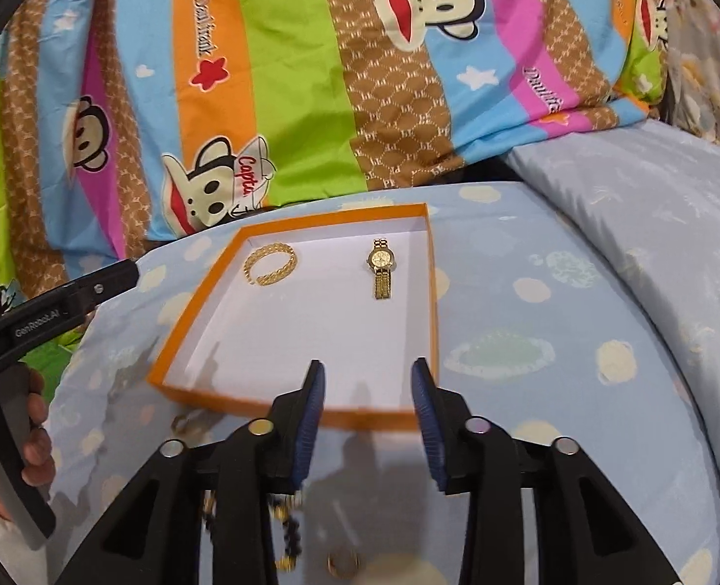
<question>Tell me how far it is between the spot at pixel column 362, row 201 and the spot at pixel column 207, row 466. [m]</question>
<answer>0.347m.</answer>
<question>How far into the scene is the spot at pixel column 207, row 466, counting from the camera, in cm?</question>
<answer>6.3cm.</answer>
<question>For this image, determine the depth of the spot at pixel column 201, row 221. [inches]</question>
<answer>17.1in.</answer>
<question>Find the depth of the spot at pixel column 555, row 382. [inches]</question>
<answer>6.1in.</answer>
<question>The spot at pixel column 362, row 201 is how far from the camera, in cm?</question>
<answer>36.9cm.</answer>
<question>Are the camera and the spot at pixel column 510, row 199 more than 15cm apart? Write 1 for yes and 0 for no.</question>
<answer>1</answer>
